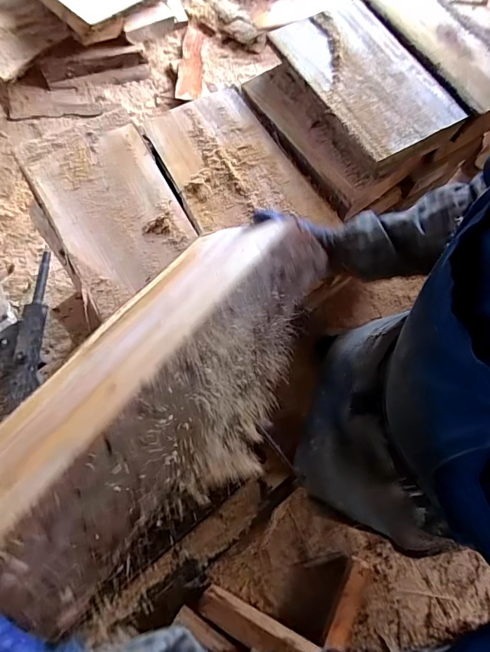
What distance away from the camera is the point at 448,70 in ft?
2.95

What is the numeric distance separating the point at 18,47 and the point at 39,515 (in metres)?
2.13

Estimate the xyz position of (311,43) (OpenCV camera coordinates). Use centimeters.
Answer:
(16.5, -69.9, 92.6)

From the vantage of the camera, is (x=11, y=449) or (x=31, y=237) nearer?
(x=11, y=449)

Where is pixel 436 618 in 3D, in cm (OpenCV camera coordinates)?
(58.3, 88.8, 118.6)

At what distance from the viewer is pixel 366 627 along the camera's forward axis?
1.20 metres

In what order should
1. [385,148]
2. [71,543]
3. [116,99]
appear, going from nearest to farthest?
[71,543]
[385,148]
[116,99]

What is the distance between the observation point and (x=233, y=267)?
1.642ft

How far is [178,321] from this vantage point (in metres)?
0.46

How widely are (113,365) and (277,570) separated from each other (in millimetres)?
1105

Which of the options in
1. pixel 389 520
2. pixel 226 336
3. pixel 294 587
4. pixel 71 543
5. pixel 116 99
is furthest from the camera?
pixel 116 99

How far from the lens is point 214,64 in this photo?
6.339 ft

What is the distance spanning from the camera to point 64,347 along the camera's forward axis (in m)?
1.54

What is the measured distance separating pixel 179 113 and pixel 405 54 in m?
0.58

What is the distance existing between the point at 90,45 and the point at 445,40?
1.67 m

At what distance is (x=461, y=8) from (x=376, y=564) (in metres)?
2.47

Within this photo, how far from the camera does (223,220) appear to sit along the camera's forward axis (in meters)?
0.88

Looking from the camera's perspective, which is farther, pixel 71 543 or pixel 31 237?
pixel 31 237

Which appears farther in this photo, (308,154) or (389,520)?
(308,154)

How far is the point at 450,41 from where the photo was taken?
920 millimetres

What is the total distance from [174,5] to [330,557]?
260.3 cm

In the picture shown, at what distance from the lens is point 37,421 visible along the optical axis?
0.45m

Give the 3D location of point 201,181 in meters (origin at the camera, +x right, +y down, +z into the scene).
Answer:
(-0.101, -0.341, 0.912)
